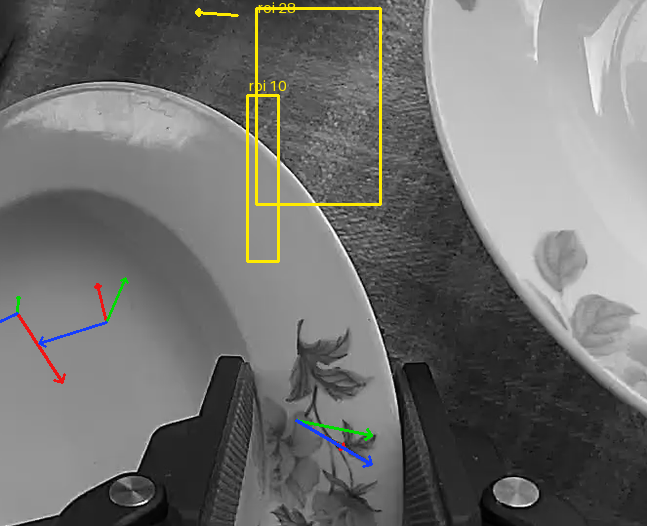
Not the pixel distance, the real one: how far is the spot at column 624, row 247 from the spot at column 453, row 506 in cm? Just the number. 6.3
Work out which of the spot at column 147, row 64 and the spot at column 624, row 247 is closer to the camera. spot at column 624, row 247
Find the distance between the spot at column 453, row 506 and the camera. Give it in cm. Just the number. 8.0
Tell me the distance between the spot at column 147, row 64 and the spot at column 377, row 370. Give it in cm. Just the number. 13.1
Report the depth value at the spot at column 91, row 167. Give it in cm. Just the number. 15.2
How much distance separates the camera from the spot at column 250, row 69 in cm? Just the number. 17.1
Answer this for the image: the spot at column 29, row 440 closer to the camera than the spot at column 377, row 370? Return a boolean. False
